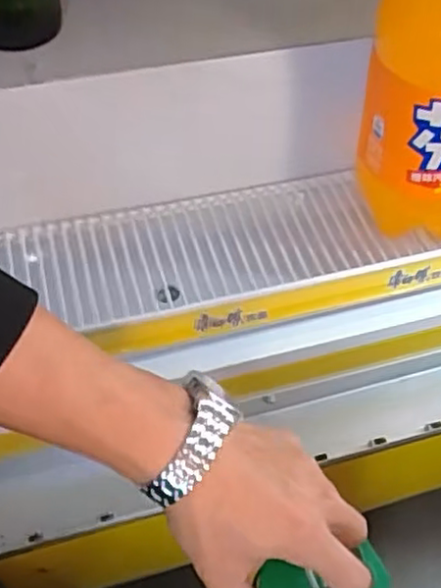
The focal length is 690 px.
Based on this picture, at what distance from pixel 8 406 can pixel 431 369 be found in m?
0.375

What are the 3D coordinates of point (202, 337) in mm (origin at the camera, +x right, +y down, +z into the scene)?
(-12, 33, 519)

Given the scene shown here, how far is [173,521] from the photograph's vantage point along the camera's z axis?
0.369 meters

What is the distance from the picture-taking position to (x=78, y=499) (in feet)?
1.773

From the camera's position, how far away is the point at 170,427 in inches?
14.39

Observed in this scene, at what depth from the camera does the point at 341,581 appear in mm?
372

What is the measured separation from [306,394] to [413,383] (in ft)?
0.331

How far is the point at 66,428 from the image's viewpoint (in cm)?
34.6

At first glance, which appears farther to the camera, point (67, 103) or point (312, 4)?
point (312, 4)

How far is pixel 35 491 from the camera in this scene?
538mm

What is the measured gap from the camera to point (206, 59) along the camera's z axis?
0.525 meters

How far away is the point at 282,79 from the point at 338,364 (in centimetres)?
22.9

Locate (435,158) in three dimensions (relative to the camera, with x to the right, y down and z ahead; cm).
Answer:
(15.4, -9.5, 48.6)

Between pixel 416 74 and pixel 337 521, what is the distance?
0.294 m

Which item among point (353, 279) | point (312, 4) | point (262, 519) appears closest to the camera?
point (262, 519)

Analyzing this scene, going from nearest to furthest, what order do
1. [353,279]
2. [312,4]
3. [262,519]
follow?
[262,519]
[353,279]
[312,4]

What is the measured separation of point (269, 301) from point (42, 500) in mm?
232

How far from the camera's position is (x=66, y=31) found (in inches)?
21.74

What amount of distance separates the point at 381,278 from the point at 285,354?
0.094m

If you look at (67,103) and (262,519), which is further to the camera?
(67,103)

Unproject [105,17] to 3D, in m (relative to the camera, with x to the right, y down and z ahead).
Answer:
(-0.086, -0.213, 0.571)

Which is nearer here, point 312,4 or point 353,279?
point 353,279

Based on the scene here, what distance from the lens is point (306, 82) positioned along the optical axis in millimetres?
559
